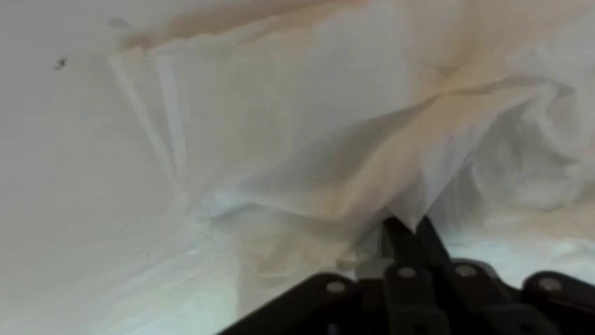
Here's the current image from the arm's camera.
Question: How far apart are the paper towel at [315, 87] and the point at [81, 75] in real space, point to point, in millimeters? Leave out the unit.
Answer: 72

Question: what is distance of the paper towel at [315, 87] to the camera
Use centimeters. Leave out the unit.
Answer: 15.9

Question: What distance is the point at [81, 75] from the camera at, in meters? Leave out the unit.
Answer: 0.163

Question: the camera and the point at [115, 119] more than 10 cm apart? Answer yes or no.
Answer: Yes.

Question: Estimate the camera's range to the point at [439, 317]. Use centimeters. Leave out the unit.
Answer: 10.0

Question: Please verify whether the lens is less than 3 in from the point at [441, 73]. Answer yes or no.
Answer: No.

